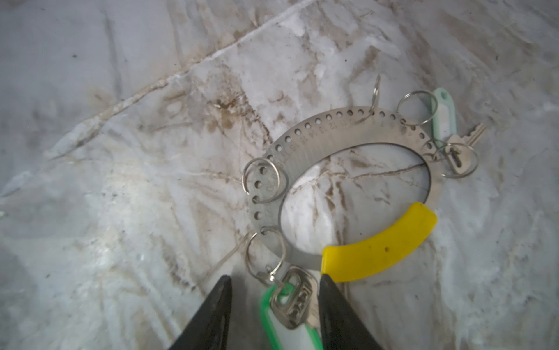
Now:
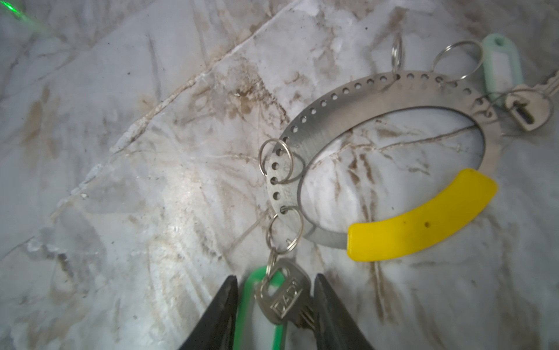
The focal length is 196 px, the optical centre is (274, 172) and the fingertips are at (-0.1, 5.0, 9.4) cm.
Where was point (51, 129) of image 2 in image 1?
out of view
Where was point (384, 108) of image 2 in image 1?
[359, 140]
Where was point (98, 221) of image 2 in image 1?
[25, 249]
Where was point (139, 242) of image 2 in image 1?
[88, 274]
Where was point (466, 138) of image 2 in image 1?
[417, 174]
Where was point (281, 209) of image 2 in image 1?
[262, 229]
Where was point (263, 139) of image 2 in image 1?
[245, 159]
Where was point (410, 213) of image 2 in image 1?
[374, 238]
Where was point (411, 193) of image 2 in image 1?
[375, 221]
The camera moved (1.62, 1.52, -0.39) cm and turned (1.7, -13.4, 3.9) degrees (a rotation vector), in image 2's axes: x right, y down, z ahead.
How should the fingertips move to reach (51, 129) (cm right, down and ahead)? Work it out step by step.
Same point in image 1: out of view, so can't triangulate
Depth ≈ 13.3 cm
Right of the camera = (x - centre x) × depth / focal length = (51 - 274) × 13.3 / 196 = -15.1 cm
Down from the camera = (y - centre y) × depth / focal length = (129 - 172) × 13.3 / 196 = -2.9 cm
From the fingertips = (right, down, depth) - fingertips = (-15.1, -2.9, 13.3) - (-0.1, 5.0, 9.4) = (-15.0, -7.9, 3.9) cm
Is that point where the fingertips would close? no
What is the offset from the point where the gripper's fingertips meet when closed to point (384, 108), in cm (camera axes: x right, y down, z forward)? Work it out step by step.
Same point in image 1: (359, 140)
Lens distortion: small
With the camera's turn undone = (359, 140) rotated by (-1.7, 13.4, -3.9) degrees = (417, 134)
Disparity in x = 417 - 384 = 33 px
Pixels from centre = 417 - 274 = 143 px
Depth = (focal length × move right - pixels from centre × move ahead) / disparity = (196 × 1.62 - 143 × (-0.39)) / 33 = (317.52 - (-55.77)) / 33 = 373.29 / 33 = 11.3 cm
Right of the camera ≈ 6.3 cm
Down from the camera ≈ -3.5 cm
From the fingertips = (right, down, depth) - fingertips = (6.3, -3.5, 11.3) - (-0.1, 5.0, 9.4) = (6.4, -8.5, 1.9) cm
Is that point where the fingertips would close? no
